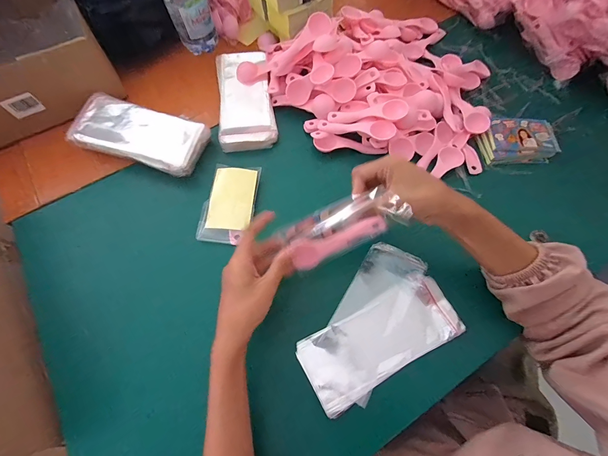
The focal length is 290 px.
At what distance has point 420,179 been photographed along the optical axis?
28.7cm

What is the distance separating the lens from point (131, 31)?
48.2cm

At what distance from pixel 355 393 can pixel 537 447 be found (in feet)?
0.533

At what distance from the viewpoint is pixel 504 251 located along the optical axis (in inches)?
11.54

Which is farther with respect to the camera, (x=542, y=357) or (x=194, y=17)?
(x=194, y=17)

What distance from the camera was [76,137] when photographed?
40.8 centimetres

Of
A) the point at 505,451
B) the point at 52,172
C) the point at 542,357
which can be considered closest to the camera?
the point at 505,451

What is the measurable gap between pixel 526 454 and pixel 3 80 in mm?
741

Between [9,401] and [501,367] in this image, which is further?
[501,367]

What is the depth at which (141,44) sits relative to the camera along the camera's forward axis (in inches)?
19.78

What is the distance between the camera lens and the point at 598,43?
0.430m

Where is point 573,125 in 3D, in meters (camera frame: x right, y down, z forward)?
(0.449, -0.170, 0.479)

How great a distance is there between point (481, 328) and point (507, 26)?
0.531 meters

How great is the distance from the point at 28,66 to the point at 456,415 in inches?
29.77

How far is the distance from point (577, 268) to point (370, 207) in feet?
0.671

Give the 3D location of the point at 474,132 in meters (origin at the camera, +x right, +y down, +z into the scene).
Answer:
(0.261, -0.146, 0.442)

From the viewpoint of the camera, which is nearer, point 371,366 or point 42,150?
point 371,366

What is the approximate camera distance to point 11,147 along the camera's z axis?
44.6cm

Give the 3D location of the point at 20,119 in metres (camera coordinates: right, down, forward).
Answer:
(-0.419, -0.160, 0.426)

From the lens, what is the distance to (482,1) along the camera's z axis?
524mm

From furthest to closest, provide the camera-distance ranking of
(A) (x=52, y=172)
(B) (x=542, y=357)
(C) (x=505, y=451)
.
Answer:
(A) (x=52, y=172), (B) (x=542, y=357), (C) (x=505, y=451)

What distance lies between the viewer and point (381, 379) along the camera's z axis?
1.040ft

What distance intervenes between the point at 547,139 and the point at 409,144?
0.212 m
